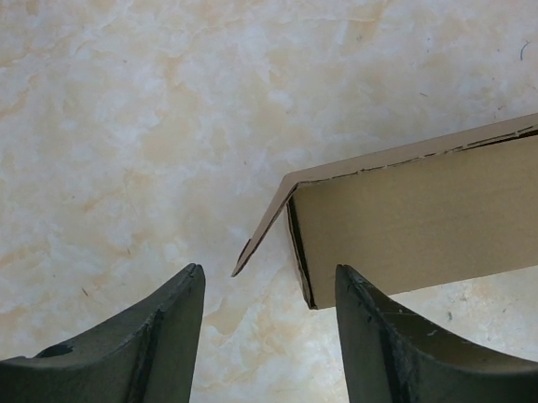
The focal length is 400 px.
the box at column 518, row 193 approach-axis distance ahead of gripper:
4.9 cm
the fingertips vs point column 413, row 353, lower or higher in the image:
higher
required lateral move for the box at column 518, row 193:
right
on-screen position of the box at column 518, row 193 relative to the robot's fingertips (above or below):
above
